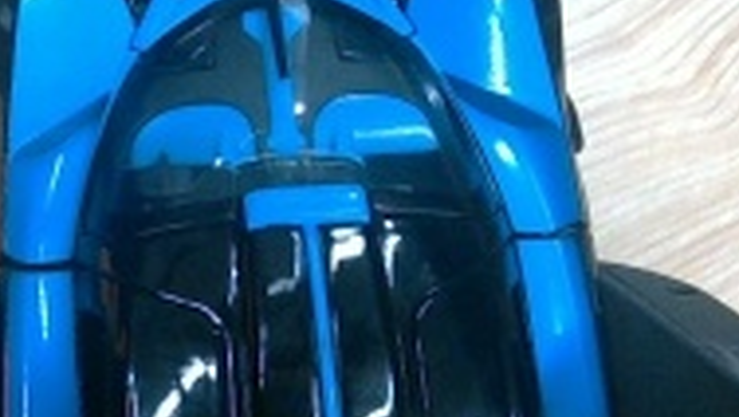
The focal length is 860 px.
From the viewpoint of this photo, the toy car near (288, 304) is 75 millimeters away.
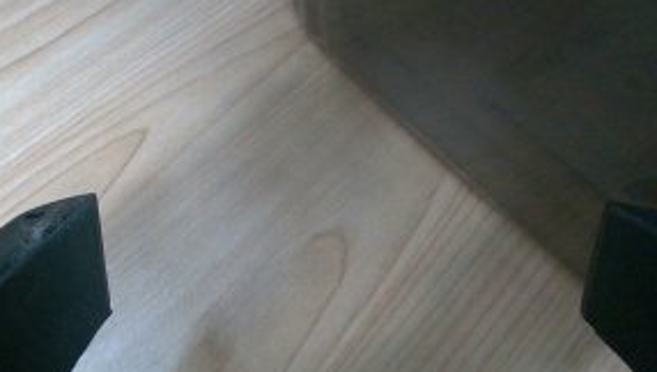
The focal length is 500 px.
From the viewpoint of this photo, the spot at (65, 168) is 140 millimeters away.
